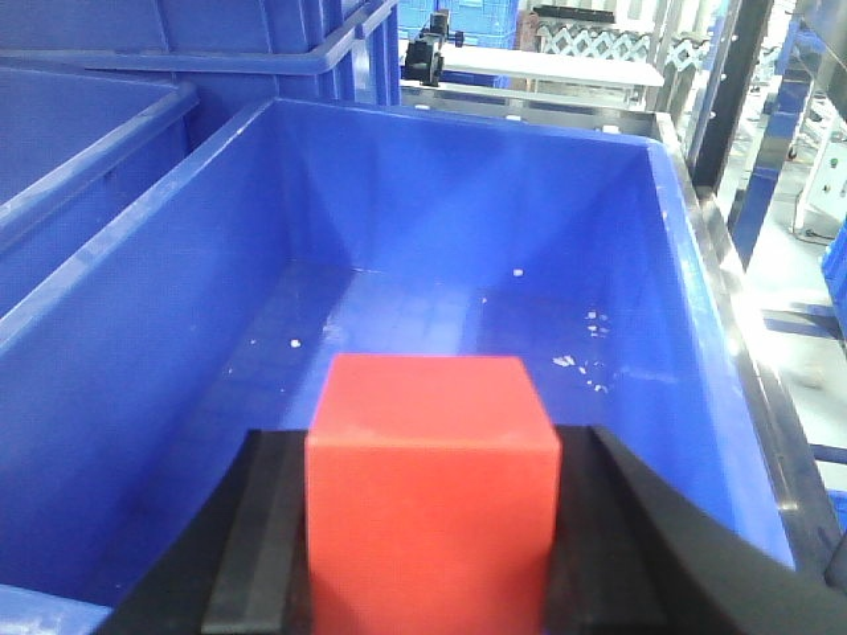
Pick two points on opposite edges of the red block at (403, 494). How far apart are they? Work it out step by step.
Physical size ~ 3.3 cm
Endpoints: (307, 494), (556, 494)
Size in the image = 556 - 307 = 249 px
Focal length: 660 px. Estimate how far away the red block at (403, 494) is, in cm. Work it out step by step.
Depth = focal length * physical size / size in the image = 660 * 3.3 / 249 = 8.7 cm
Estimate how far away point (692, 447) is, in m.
0.310
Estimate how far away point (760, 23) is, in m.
0.807
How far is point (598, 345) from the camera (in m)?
0.577
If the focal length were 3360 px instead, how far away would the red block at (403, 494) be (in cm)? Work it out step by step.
Depth = focal length * physical size / size in the image = 3360 * 3.3 / 249 = 44.5 cm
